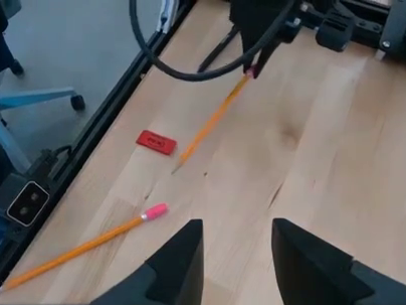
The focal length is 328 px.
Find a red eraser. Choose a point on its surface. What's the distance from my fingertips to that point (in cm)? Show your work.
Where the fingertips would meet: at (241, 235), depth ~ 10.9 cm
Red eraser: at (156, 142), depth ~ 41.8 cm
Forward = object depth - fingertip depth = 41.8 - 10.9 = 30.9 cm
Right of the fingertips ~ -8.0 cm
Down from the fingertips ~ -6.6 cm
Straight-line distance = sqrt(forward**2 + right**2 + down**2) = sqrt(30.9**2 + (-8.0)**2 + (-6.6)**2) = 32.6 cm
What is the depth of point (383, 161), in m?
0.413
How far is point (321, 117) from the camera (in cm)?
44.2
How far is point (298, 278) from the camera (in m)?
0.088
